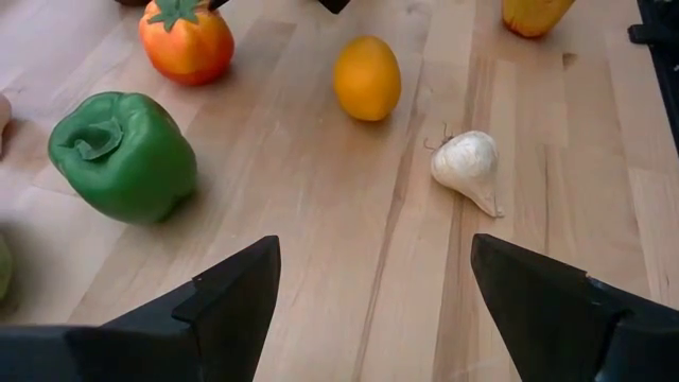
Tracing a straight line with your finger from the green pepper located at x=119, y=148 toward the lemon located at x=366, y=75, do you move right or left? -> right
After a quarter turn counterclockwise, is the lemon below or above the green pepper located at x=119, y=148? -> above
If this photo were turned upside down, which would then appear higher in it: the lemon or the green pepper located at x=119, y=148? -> the green pepper
